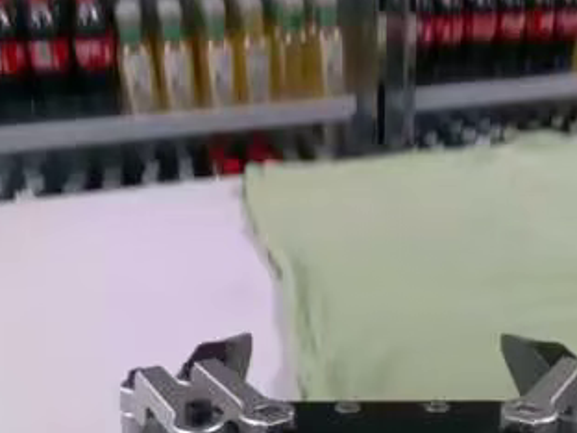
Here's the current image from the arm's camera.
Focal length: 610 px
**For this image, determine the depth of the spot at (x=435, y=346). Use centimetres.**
35.5 centimetres

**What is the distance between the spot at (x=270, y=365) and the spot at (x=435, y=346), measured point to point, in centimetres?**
9.6 centimetres

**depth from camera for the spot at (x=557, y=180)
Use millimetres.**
528 millimetres

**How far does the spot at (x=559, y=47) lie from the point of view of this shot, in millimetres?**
998 millimetres

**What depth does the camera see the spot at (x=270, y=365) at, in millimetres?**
354 millimetres

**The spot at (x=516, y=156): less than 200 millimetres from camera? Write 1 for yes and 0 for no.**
0

